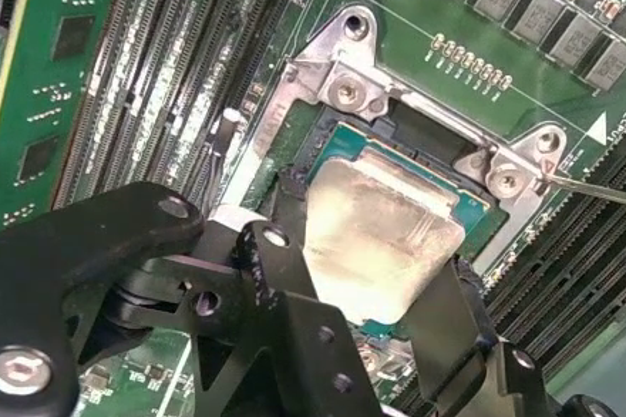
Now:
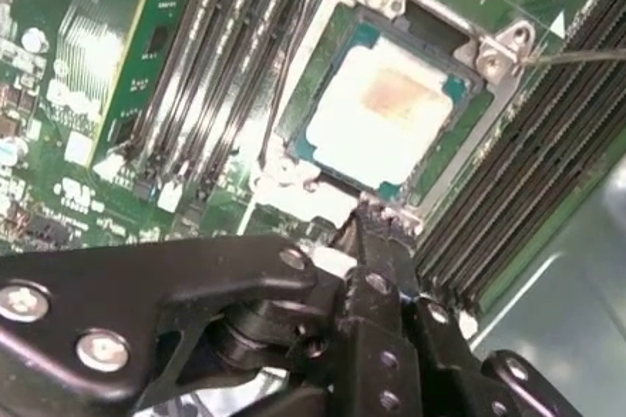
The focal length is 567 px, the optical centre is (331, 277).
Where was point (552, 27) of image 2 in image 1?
[590, 132]
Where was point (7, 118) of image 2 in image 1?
out of view
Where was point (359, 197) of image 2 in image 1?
hidden
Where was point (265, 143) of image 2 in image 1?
hidden
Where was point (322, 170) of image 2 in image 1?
hidden
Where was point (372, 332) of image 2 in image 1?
on the gripper
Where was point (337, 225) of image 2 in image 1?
hidden
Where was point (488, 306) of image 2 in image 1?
out of view
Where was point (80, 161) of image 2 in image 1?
out of view
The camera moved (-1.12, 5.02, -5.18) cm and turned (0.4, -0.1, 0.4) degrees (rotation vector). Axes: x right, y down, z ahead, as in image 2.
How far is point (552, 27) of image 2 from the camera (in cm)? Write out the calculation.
Match in image 1: (590, 132)
Lens distortion: small
With the camera's turn undone = (590, 132) rotated by (-0.4, 0.1, -0.4) degrees = (590, 134)
Parallax in y = 134 - 27 = 107 px
Pixels from centre = 134 - 277 = -143 px
Depth = (focal length · move down - pixels from centre · move ahead) / parallax = (567 · 5.02 - (-143) · (-5.18)) / 107 = (2846.34 - 740.74) / 107 = 2105.6 / 107 = 19.7 cm
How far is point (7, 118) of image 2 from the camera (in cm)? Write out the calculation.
Match in image 1: out of view, so can't triangulate
Depth ≈ 20.9 cm
